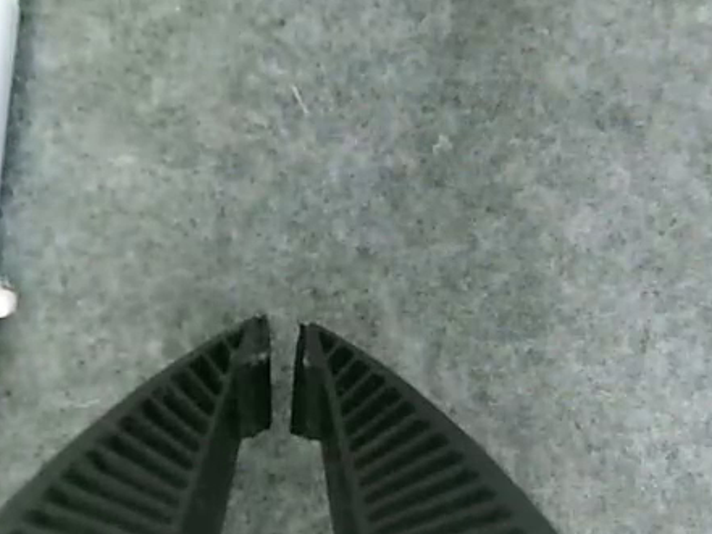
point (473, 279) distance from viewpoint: 172 mm
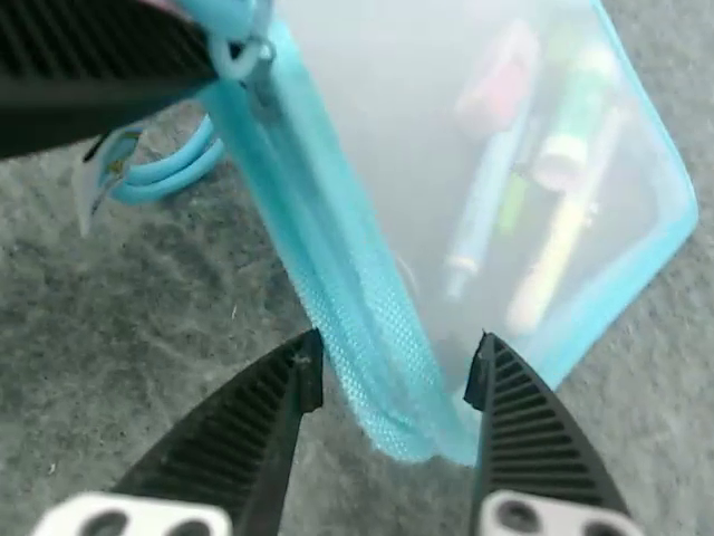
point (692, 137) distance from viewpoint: 261 mm
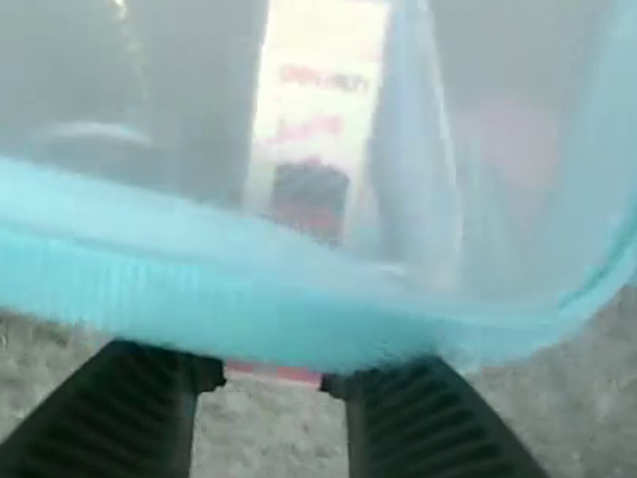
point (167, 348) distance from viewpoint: 107 mm
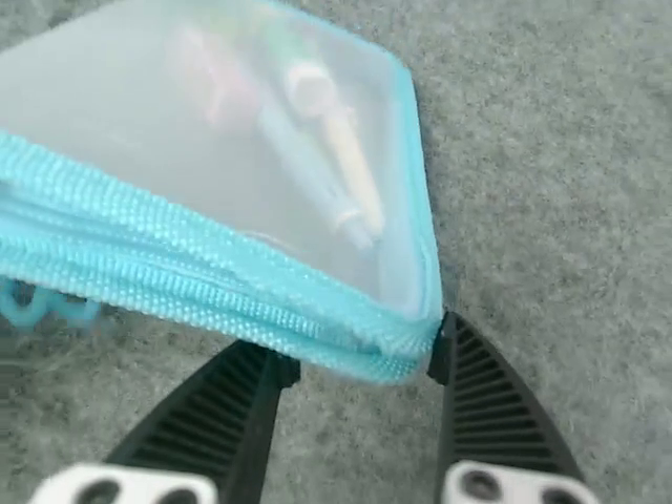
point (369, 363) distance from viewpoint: 118 mm
